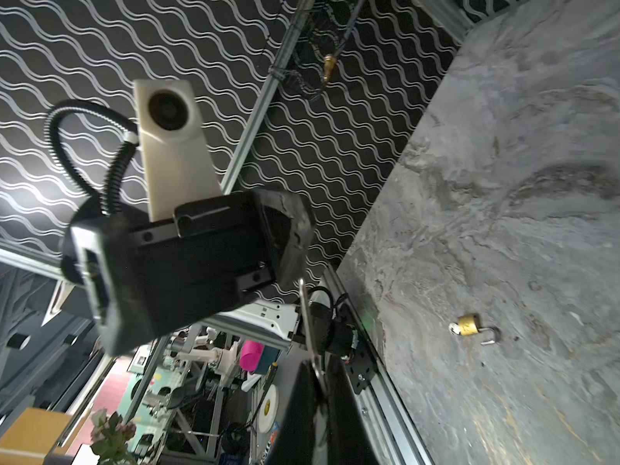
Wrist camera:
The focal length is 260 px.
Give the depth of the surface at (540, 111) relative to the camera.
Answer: Approximately 38.3 cm
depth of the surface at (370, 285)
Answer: Approximately 61.1 cm
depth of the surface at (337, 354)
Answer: Approximately 55.3 cm
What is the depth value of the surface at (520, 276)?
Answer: Approximately 32.5 cm
